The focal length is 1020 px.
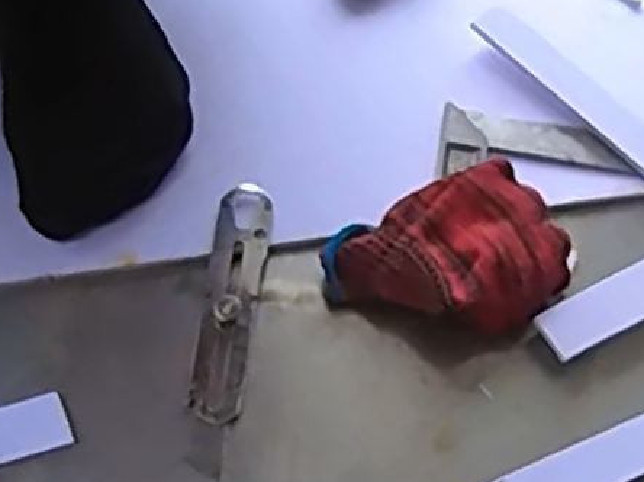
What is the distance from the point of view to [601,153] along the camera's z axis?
1.900ft

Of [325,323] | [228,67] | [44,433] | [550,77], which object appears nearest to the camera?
[44,433]

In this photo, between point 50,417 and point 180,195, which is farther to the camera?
point 180,195

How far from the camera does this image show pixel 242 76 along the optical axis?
65.8cm

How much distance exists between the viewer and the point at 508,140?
0.594 metres

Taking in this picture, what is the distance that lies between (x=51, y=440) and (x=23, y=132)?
16.8 cm

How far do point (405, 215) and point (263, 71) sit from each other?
185mm

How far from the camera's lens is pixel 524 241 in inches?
20.19

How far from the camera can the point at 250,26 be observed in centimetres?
66.4

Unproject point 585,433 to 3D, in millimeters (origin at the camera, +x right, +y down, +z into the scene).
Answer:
(127, 93, 488)

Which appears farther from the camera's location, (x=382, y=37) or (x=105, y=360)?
(x=382, y=37)

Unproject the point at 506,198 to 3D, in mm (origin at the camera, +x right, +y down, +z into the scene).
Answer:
(95, -22, 525)

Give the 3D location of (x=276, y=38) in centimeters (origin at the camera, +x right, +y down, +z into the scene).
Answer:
(-2.9, -13.0, 66.0)

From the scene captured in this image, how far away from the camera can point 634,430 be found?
1.597 feet

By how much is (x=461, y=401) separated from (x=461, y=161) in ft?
0.463

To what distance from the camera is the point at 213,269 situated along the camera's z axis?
0.524 meters

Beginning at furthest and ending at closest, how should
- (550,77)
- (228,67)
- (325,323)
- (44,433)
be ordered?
1. (228,67)
2. (550,77)
3. (325,323)
4. (44,433)

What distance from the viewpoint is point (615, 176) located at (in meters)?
0.572

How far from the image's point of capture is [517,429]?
494mm

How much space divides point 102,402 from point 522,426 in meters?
0.202

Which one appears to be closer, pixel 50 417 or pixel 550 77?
pixel 50 417

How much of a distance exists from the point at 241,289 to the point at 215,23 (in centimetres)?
21.8

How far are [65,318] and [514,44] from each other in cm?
30.3
